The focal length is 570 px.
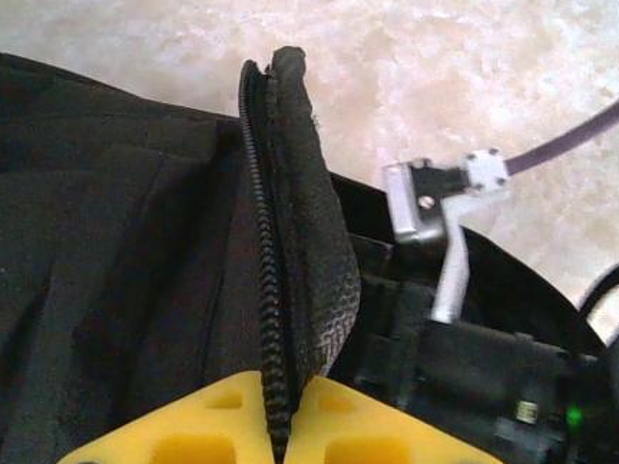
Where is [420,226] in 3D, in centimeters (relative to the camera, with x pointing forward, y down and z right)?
(24.5, -0.2, 4.7)

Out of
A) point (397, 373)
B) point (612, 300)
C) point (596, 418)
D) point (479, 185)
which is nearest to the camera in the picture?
point (596, 418)

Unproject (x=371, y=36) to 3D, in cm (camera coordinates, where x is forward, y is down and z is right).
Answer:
(49.7, -17.4, 5.5)

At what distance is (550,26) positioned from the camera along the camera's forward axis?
0.529 meters

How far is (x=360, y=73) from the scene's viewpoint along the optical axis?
0.486 metres

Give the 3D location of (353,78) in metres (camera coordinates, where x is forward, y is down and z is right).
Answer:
(0.484, -0.133, 0.038)

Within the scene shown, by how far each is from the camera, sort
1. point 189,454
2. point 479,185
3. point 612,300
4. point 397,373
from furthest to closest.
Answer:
point 612,300 > point 479,185 > point 397,373 > point 189,454

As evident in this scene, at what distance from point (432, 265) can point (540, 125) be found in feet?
1.006

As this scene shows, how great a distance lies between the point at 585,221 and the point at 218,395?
47.0 centimetres

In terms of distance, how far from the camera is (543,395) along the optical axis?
0.191 metres

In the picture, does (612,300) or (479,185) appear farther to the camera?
(612,300)

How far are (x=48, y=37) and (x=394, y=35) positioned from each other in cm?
30.0

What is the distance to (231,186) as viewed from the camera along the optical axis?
13.44 inches

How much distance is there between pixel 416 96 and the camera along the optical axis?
48.9 cm

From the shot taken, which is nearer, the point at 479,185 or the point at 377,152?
the point at 479,185

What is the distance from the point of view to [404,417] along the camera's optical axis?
0.079 metres

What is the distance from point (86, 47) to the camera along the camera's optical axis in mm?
454

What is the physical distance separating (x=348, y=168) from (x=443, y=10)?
18.5 cm

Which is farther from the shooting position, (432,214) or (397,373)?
(432,214)

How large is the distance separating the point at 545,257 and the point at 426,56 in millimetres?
199

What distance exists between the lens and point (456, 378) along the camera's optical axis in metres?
0.199

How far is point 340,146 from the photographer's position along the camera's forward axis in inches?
18.38

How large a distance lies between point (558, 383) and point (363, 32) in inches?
15.07
